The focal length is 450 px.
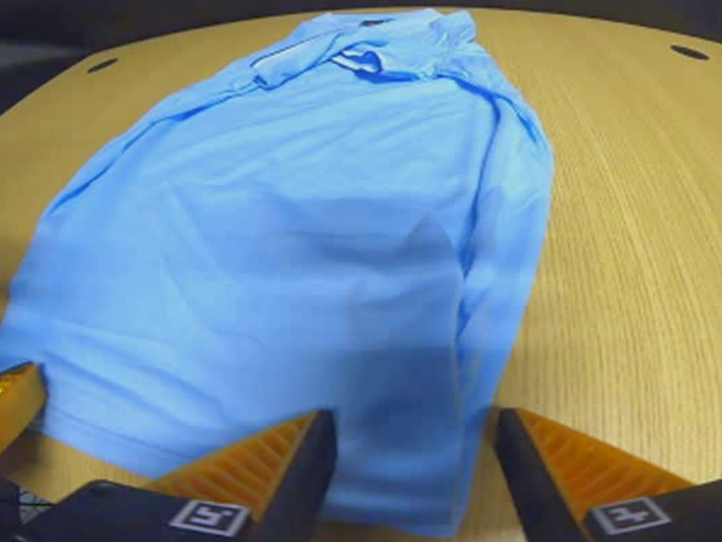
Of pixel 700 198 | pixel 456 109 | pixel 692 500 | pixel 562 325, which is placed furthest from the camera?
pixel 456 109

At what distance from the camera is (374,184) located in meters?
0.253

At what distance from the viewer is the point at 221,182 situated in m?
0.273

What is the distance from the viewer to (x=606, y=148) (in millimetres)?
266

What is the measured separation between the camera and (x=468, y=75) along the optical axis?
0.339 meters

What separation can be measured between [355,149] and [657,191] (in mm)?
206

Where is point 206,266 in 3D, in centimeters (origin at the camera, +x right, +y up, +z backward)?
(-8.3, 0.2, -22.4)

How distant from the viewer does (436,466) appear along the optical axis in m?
0.144

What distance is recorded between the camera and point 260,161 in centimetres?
28.5

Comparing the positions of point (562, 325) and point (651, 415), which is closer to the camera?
point (651, 415)

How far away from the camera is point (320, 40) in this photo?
1.321ft

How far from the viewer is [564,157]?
0.262 metres

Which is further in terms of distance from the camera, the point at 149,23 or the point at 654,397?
the point at 149,23

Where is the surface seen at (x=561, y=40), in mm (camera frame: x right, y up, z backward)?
(249, 336, -441)

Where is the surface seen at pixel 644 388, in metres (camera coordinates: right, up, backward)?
(0.119, -0.059, -0.152)

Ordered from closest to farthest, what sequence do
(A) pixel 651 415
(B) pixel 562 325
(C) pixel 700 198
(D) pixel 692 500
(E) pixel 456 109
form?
(D) pixel 692 500 < (A) pixel 651 415 < (B) pixel 562 325 < (C) pixel 700 198 < (E) pixel 456 109

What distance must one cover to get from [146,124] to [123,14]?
521mm

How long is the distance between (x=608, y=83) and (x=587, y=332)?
324 mm

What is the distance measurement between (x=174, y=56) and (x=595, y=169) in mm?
620

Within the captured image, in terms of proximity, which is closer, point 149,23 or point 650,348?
point 650,348

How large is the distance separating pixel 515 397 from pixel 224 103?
0.365m

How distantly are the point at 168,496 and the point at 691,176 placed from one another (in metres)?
0.346

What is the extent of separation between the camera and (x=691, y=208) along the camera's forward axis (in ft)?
0.715
